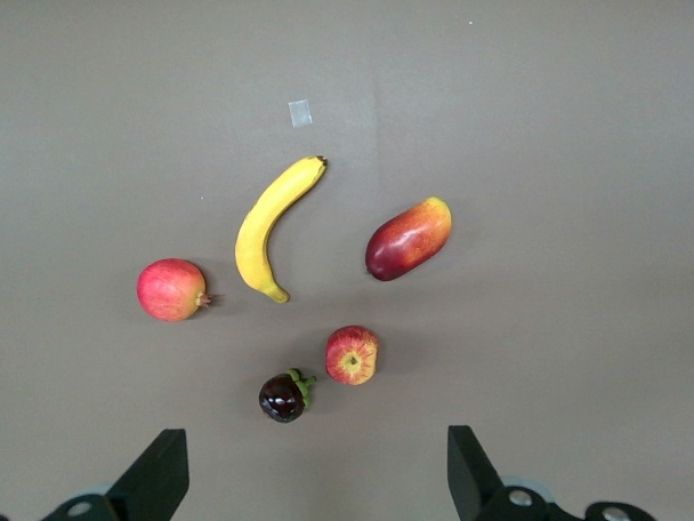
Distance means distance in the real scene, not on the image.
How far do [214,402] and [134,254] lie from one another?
226 mm

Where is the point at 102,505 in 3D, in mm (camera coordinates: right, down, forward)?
(-58, 58, 103)

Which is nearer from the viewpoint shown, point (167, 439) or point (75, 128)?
point (167, 439)

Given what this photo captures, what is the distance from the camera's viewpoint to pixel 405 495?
0.621 metres

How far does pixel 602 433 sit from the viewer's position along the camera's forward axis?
0.601 m

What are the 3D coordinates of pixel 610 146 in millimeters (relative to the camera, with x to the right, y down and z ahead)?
(325, -140, 544)

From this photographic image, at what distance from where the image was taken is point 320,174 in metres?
0.531

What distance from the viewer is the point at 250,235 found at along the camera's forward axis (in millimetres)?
532

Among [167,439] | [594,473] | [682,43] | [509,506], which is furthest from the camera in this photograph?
[594,473]

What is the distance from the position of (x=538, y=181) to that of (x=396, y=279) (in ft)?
0.705

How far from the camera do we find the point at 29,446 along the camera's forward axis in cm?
61.8

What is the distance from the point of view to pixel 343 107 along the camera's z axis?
21.33 inches

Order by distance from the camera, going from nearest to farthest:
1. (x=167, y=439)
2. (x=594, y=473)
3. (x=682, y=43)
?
1. (x=167, y=439)
2. (x=682, y=43)
3. (x=594, y=473)

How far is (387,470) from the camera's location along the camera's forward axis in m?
0.615

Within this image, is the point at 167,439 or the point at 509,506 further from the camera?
the point at 167,439

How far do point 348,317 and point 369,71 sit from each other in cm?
30.6

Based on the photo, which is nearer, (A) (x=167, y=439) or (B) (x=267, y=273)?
(A) (x=167, y=439)

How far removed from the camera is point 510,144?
0.546 meters

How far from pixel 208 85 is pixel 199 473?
0.524m

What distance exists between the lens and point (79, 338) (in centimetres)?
59.2

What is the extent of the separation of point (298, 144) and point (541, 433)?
50.7cm

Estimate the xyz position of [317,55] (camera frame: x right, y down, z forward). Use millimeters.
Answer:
(-35, -245, 533)

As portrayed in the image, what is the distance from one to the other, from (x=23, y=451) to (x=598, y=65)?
0.919 metres
